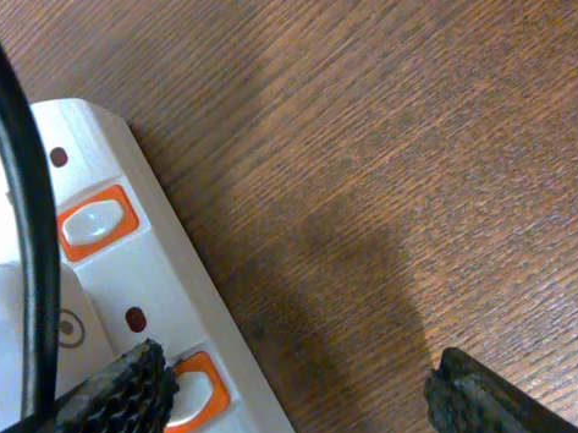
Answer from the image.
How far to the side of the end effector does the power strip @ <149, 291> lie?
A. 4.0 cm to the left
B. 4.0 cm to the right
A
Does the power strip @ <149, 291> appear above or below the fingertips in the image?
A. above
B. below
A
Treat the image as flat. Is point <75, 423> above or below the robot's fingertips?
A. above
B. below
B
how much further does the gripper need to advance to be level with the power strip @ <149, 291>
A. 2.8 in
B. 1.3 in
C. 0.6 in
C
